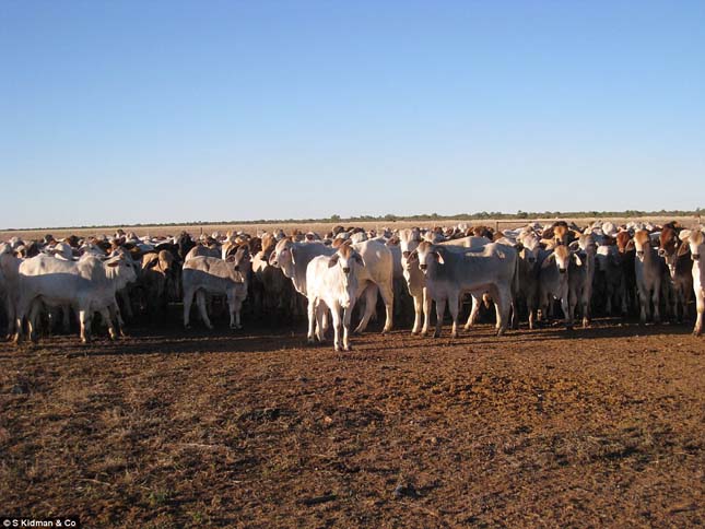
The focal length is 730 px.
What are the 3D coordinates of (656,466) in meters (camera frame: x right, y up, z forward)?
(3.19, -2.12, 7.66)

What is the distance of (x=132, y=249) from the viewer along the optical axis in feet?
75.3

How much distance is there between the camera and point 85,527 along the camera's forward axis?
6.25 meters

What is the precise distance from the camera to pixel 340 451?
26.9 feet

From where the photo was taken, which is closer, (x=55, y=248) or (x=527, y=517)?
(x=527, y=517)

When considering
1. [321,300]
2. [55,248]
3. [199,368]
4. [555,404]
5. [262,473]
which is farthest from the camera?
[55,248]

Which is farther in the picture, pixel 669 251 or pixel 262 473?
pixel 669 251

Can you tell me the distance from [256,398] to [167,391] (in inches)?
56.6

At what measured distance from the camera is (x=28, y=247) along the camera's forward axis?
66.6 feet

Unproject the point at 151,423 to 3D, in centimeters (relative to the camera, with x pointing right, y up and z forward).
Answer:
(-250, -198, 907)

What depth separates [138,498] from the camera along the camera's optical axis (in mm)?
6863

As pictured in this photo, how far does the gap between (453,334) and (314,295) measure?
3.16 meters

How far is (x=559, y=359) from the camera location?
13164mm

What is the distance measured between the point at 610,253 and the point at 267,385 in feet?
39.9

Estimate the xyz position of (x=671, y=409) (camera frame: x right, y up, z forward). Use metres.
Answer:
(4.23, -1.92, 9.67)

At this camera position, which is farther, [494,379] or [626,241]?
[626,241]

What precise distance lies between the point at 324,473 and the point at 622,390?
530 cm

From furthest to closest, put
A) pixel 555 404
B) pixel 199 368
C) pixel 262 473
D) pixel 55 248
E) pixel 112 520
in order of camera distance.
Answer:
pixel 55 248 > pixel 199 368 > pixel 555 404 > pixel 262 473 > pixel 112 520

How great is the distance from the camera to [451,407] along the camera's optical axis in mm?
9922

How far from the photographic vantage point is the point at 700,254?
1557 cm

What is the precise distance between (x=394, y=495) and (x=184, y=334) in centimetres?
1128

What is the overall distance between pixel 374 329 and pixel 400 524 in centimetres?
1147

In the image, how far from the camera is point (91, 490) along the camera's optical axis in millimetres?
7020
